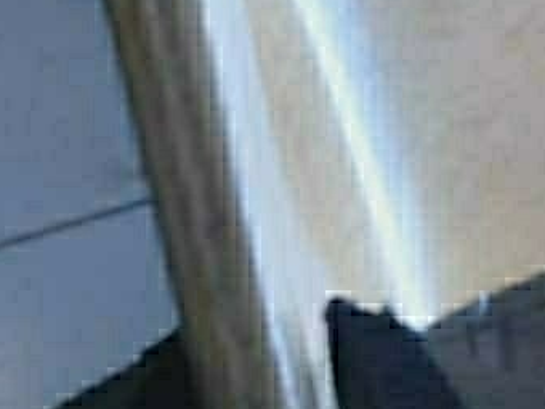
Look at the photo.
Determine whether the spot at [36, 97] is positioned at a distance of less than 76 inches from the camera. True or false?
true
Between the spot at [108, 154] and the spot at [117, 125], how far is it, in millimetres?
Best guess: 27 millimetres.
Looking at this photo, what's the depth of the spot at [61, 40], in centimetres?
I'd say 89.1 centimetres.
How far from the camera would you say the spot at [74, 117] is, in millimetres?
Approximately 920 millimetres.
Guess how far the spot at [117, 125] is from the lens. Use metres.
About 0.937 metres from the camera.
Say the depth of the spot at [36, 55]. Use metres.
Looks like 0.891 metres.
